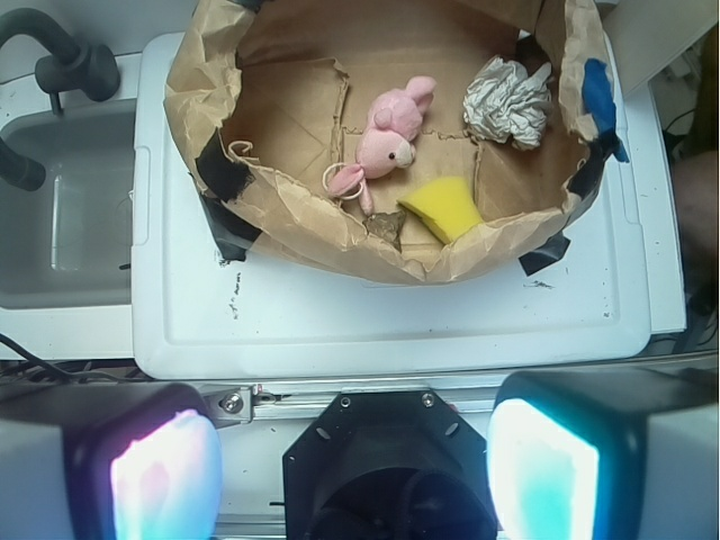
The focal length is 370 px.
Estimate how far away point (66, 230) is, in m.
0.373
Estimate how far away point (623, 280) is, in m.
0.277
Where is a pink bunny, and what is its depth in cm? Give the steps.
Pixel: (398, 109)
Edge pixels: (355, 197), (424, 77)
Size in the image = sqrt((424 - 355)**2 + (197 - 77)**2) = 138 px
Real size ~ 9.8 cm
Depth = focal length * real size / size in the image = 370 * 9.8 / 138 = 26.3 cm
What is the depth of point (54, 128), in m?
0.333
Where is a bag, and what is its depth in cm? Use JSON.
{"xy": [273, 84], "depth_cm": 29.5}
